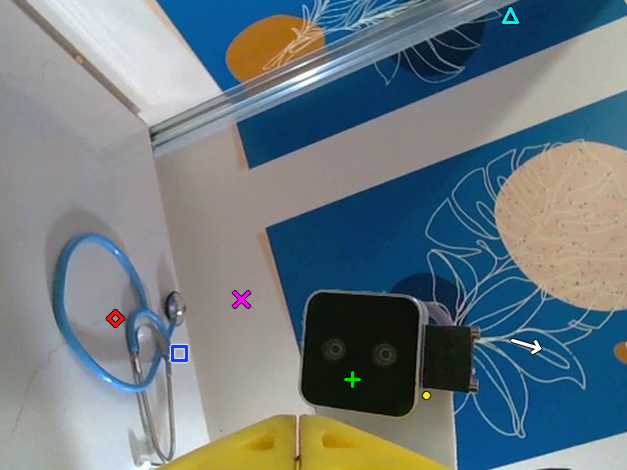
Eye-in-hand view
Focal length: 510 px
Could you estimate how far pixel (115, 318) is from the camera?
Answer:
53.8cm
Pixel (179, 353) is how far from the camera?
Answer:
65.3cm
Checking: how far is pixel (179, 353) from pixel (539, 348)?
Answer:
46.4cm
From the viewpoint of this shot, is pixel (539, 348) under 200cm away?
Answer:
yes
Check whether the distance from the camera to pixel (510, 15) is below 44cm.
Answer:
no
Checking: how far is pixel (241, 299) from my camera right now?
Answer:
78.3cm
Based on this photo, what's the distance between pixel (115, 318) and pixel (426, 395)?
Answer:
44.5cm
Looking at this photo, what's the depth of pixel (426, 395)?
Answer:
17.3cm
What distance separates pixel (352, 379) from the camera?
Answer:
17.4cm
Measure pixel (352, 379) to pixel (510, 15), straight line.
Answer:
82.0cm
